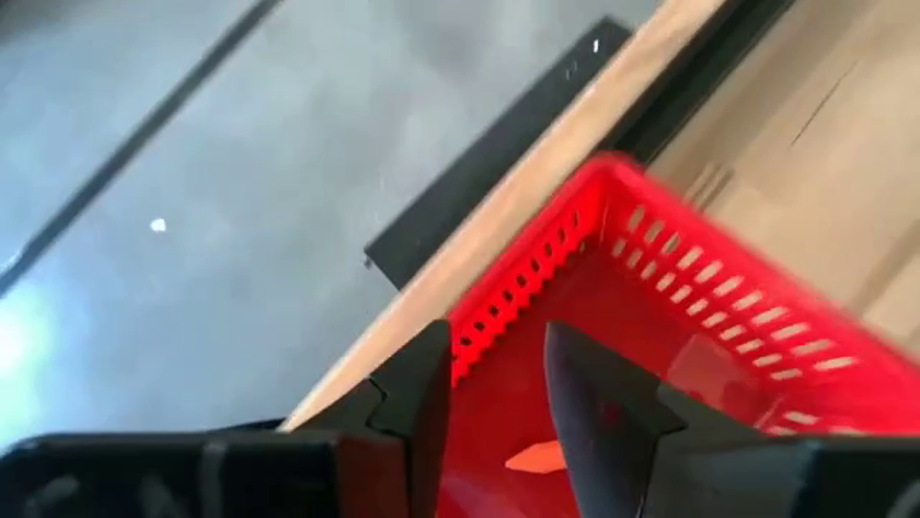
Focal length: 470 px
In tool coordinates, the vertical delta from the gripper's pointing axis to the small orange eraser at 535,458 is 7.6 centimetres down.
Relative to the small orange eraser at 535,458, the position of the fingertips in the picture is higher.
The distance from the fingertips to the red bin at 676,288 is 9.0 centimetres.
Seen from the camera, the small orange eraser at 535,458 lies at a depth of 17.9 centimetres.
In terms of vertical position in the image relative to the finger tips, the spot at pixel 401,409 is further down.
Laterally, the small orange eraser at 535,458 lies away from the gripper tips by 1.8 centimetres right.
